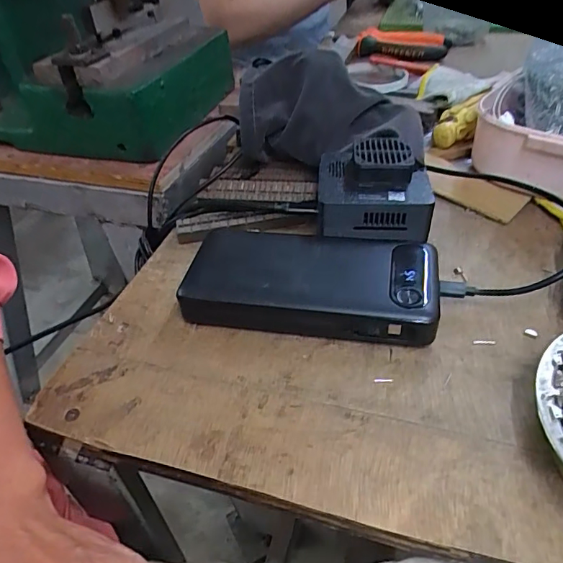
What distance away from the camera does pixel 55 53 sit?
0.530 m

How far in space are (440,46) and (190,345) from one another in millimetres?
501

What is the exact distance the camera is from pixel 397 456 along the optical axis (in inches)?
8.97

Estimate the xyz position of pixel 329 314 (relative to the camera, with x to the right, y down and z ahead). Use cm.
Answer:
(2.7, 1.9, 26.8)

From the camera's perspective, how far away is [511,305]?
0.978 feet

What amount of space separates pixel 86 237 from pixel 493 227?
1.041 m

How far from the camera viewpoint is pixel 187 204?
389 mm

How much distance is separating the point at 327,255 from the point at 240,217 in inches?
3.85

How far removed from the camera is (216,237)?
0.340m

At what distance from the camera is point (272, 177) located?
40.9cm

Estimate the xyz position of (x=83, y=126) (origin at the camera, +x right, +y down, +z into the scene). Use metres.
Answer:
(-0.228, -0.179, 0.550)

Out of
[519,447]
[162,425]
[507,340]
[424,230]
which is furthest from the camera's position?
[424,230]

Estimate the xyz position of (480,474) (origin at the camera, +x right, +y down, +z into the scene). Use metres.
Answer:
(0.091, 0.088, 0.218)

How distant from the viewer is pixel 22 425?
0.258 meters

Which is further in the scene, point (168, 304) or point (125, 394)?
point (168, 304)

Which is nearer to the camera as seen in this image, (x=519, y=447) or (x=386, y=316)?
(x=519, y=447)

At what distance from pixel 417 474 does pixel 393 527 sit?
2.8 centimetres

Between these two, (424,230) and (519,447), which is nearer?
(519,447)

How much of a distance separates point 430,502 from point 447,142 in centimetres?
31.0

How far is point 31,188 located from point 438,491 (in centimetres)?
56.8

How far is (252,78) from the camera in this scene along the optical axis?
0.409 metres

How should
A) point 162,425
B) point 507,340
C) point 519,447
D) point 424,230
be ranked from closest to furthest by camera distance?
point 519,447
point 162,425
point 507,340
point 424,230

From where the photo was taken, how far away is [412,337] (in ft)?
0.881
